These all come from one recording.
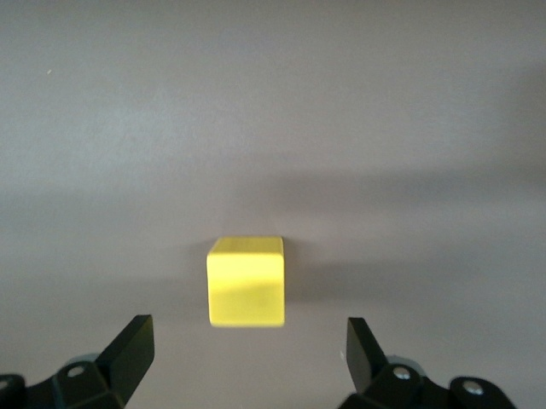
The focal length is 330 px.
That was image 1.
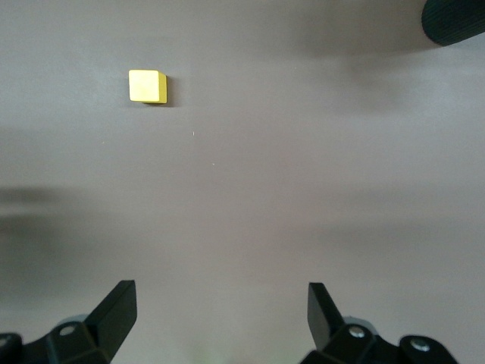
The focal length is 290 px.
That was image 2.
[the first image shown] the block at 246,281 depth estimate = 8.4in
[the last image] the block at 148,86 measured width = 2.5in
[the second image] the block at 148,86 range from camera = 19.1in
